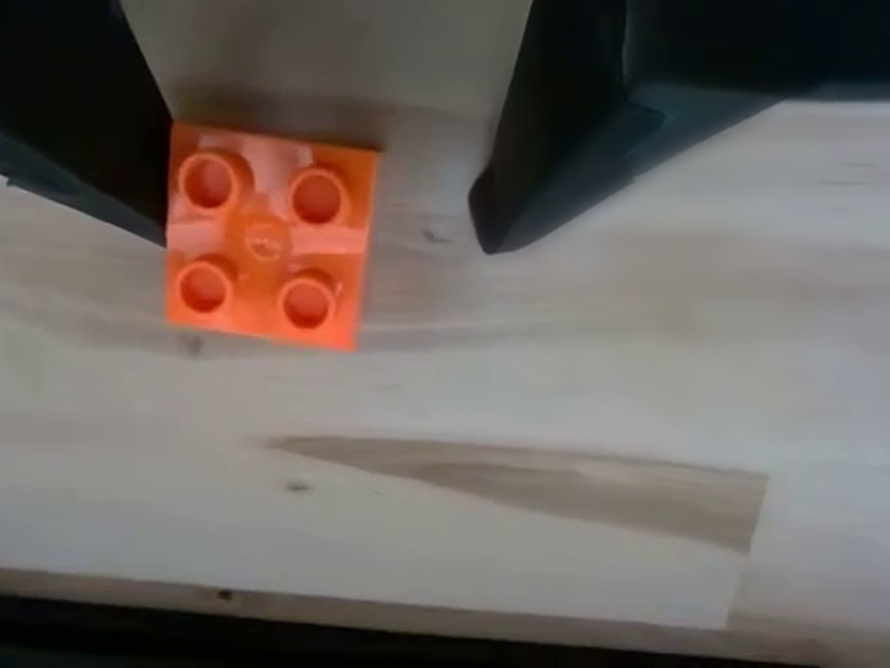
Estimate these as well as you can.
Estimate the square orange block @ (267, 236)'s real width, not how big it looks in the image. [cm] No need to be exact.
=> 3 centimetres
